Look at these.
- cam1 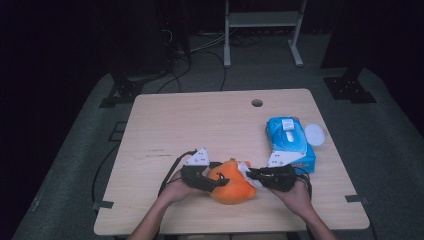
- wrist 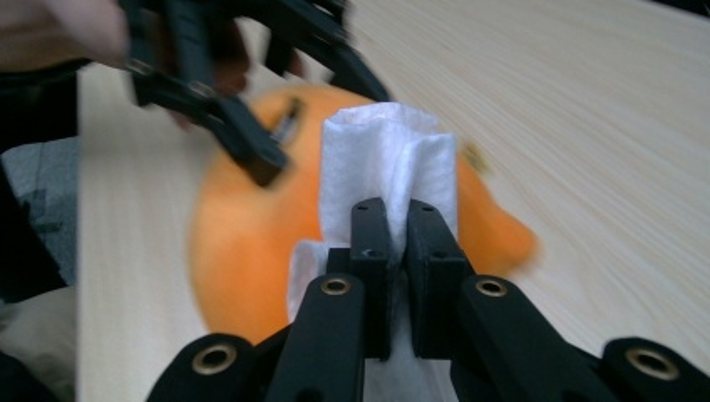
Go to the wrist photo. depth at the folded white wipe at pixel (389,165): 104mm.
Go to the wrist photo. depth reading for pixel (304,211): 111mm.
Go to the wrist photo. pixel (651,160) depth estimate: 244mm.
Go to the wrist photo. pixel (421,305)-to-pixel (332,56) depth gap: 101mm.
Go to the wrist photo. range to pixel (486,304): 64mm.
